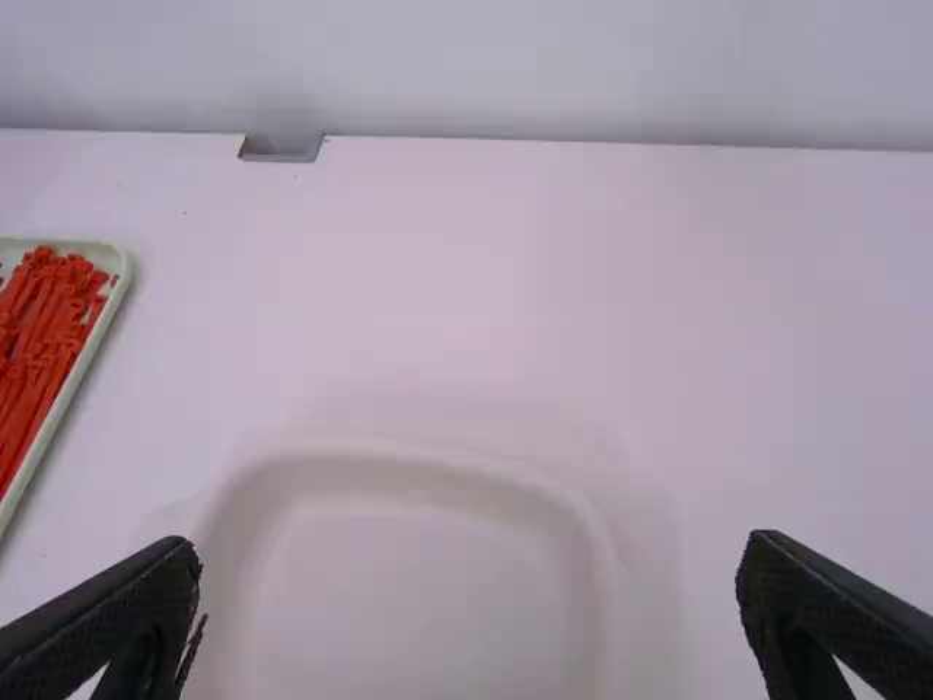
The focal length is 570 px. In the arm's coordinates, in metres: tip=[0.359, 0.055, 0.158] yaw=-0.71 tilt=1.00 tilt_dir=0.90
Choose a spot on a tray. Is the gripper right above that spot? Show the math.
Tray: pixel (108, 258)
Where the gripper would land: (501, 652)
Error right in the image ≈ -0.261 m
Error up in the image ≈ 0.240 m
Image right, in the arm's axes = (cos(yaw), sin(yaw)) = (cos(-0.71), sin(-0.71)) = (0.758, -0.652)
Image up, in the arm's axes = (-sin(yaw), cos(yaw)) = (0.652, 0.758)
Move = error right × image right + error up × image up = -0.261 × (0.758, -0.652) + 0.240 × (0.652, 0.758) = (-0.041, 0.352) m
Goal = tip + move = (0.359, 0.055) + (-0.041, 0.352) = (0.318, 0.407) m
Distance to move = √((-0.041)² + 0.352²) = 0.354 m
Lined up (within 0.02 m)? 0.354 ≥ 0.02, so no
